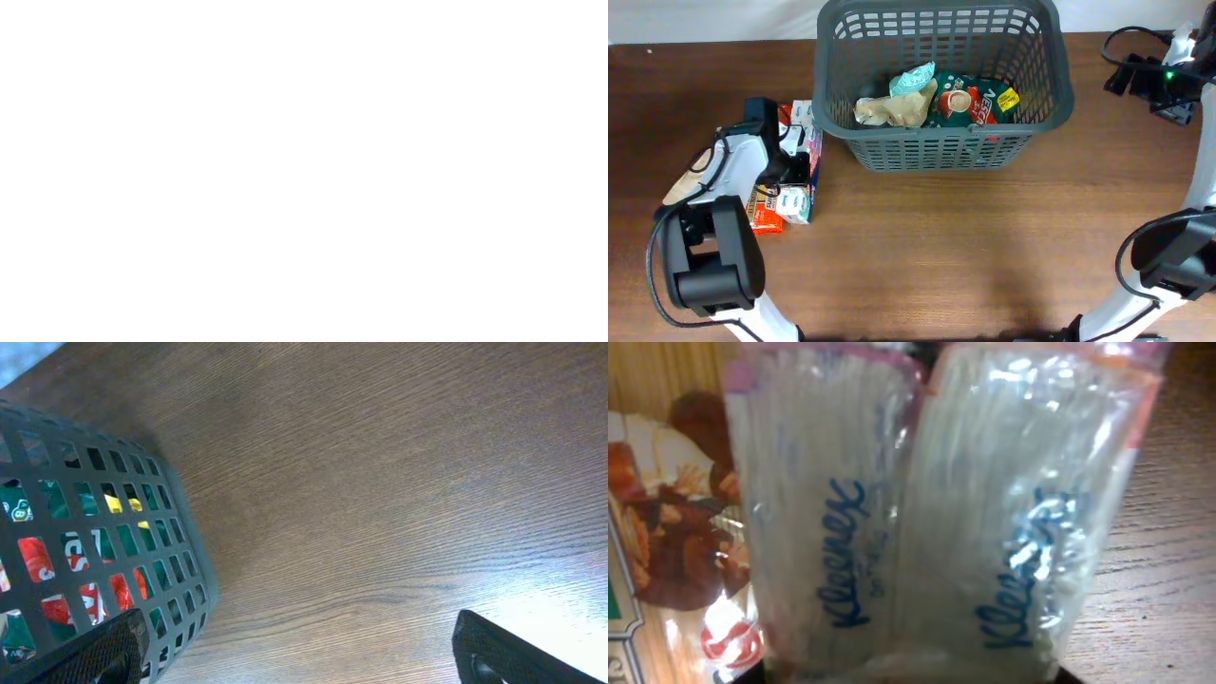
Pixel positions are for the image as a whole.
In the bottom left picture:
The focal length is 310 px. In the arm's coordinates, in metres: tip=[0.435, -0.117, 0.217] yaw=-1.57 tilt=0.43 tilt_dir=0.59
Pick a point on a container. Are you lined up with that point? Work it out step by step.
Container: at (95, 513)
Where the gripper would land: (357, 529)
Error right in the picture ≈ -0.179 m
Error up in the picture ≈ 0.023 m
Picture right, in the arm's axes = (cos(yaw), sin(yaw)) = (cos(-1.57), sin(-1.57)) = (0.001, -1.000)
Picture up, in the arm's axes = (-sin(yaw), cos(yaw)) = (1.000, 0.001)
Move = error right × picture right + error up × picture up = -0.179 × (0.001, -1.000) + 0.023 × (1.000, 0.001) = (0.023, 0.179) m
New position = tip + move = (0.435, -0.117) + (0.023, 0.179) = (0.458, 0.062) m
Length of the move = √(0.023² + 0.179²) = 0.180 m
Lined up (within 0.02 m)? 0.180 ≥ 0.02, so no
